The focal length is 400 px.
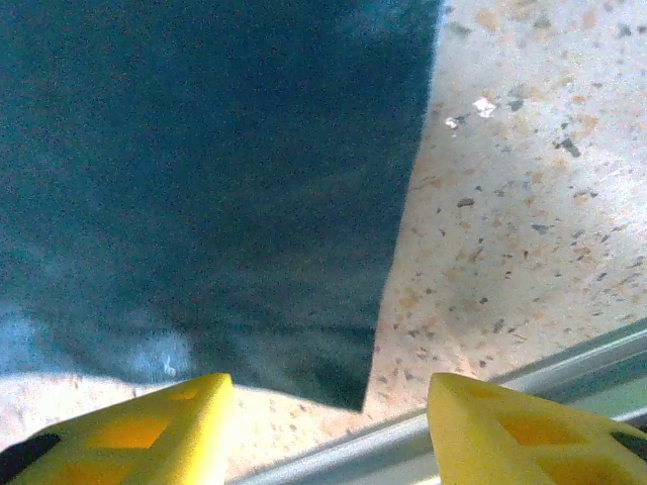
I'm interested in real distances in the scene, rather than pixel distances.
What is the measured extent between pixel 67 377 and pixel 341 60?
0.10 metres

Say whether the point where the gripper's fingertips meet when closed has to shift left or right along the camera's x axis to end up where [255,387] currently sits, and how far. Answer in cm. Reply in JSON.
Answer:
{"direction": "left", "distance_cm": 2.0}

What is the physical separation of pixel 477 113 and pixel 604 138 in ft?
0.09

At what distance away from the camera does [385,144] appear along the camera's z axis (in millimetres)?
72

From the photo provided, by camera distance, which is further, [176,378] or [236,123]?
[176,378]

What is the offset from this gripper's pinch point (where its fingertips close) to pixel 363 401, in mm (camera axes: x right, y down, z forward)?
(9, 6, 11)

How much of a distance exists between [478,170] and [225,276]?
0.186 feet

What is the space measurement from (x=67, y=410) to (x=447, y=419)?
4.08 inches

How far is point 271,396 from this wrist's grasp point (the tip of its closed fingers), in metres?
0.03

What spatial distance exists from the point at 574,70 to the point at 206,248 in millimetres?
76

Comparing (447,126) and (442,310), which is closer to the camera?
(447,126)

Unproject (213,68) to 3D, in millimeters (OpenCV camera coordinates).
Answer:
(-18, -29, 64)

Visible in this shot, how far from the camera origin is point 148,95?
2.59 inches

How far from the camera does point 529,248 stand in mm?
88

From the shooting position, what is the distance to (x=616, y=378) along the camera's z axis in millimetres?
136

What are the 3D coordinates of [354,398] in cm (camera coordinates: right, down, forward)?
(0.8, 4.0, 10.3)

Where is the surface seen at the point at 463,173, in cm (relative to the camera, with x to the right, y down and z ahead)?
(2.7, -1.4, 7.7)

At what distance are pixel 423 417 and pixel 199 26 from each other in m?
0.12

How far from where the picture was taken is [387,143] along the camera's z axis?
0.07 m

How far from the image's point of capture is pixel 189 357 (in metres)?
0.10

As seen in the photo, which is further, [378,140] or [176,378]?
[176,378]

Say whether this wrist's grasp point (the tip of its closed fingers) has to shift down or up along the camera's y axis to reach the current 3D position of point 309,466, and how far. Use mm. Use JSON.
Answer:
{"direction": "down", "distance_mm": 39}

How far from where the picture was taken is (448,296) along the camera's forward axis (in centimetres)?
9.4

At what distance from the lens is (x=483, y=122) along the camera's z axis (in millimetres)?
72

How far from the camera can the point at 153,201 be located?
0.08 metres
